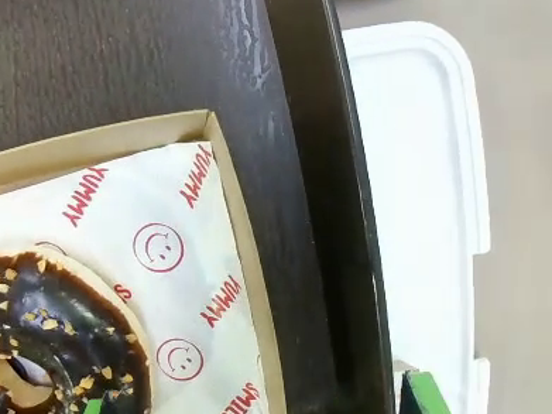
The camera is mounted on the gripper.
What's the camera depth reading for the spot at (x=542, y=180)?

39.8 centimetres.

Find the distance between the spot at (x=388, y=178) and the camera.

38.6 centimetres.

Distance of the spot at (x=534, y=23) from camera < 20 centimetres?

No.

